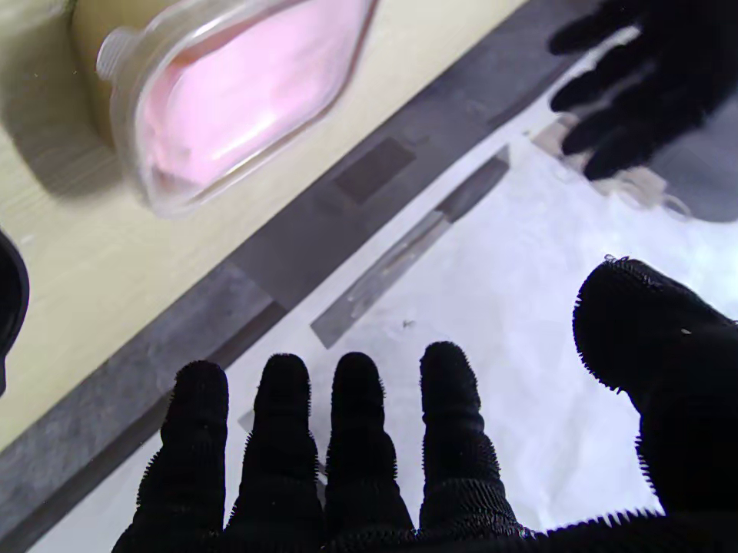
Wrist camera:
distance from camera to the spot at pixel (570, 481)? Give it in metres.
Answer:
About 0.446 metres.
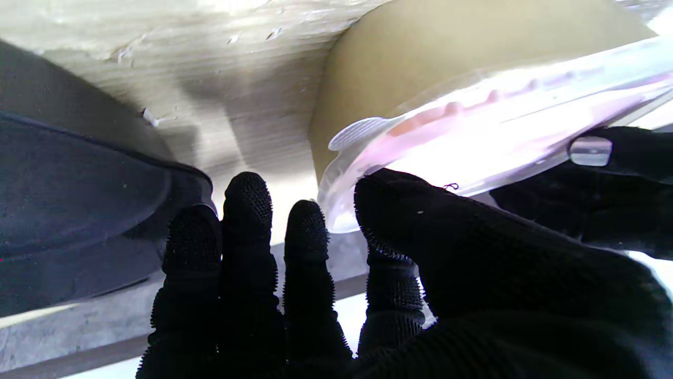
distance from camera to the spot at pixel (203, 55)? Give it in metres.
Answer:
About 0.094 metres.
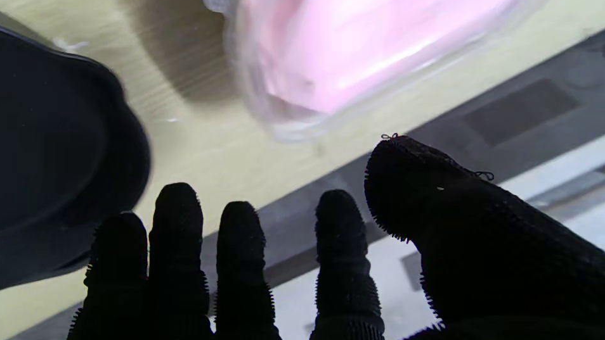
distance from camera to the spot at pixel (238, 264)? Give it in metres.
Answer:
About 0.119 metres.
